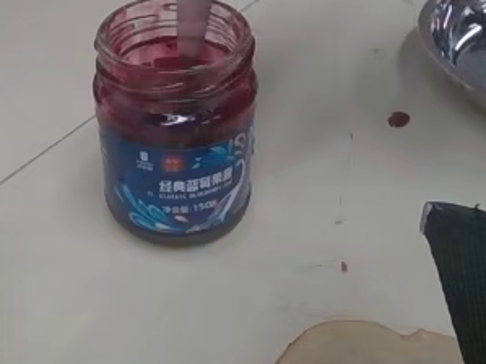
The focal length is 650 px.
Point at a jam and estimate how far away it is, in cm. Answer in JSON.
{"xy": [173, 99], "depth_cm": 20.2}
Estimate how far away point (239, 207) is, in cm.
24.4
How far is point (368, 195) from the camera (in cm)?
26.5
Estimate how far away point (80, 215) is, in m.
0.267
